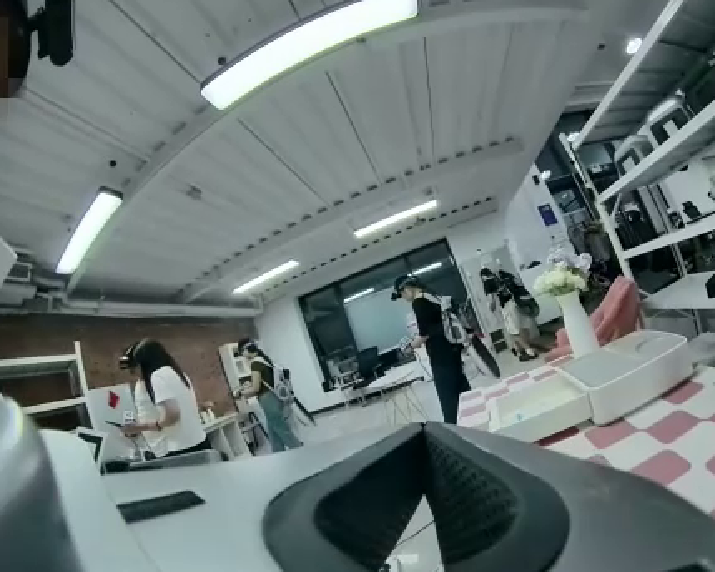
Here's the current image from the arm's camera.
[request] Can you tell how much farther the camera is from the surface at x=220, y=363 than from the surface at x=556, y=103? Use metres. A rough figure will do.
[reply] 2.9 metres
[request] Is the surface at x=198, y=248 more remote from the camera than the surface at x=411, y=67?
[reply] Yes
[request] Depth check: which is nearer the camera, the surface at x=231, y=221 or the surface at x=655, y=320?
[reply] The surface at x=655, y=320
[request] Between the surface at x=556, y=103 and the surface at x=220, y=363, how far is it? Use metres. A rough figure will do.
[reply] 6.6 metres
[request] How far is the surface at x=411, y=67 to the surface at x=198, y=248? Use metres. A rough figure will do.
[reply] 3.3 metres
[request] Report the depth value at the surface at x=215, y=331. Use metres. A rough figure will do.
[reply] 5.0 metres
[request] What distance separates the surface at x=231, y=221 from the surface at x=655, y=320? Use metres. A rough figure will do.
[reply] 4.4 metres
